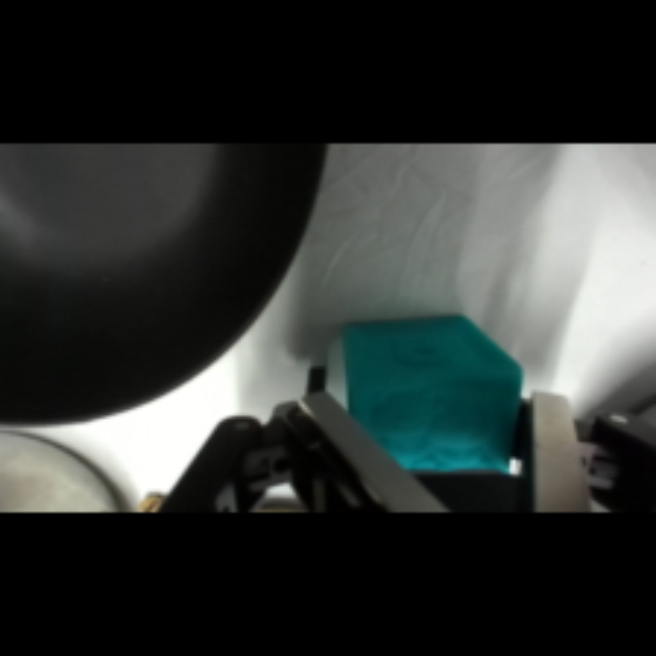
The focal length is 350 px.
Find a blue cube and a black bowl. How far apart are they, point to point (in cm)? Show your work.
Blue cube: pixel (429, 393), depth ≈ 10.9 cm
Black bowl: pixel (133, 265), depth ≈ 14.2 cm
Gap in the image plane ≈ 11.8 cm
Depth gap = 14.2 - 10.9 = 3.3 cm
Straight-line distance = √(gap in the image plane² + depth gap²) = √(11.8² + 3.3²) = 12.3 cm
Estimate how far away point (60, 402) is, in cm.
10.4
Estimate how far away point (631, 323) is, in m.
0.157
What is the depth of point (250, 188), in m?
0.124
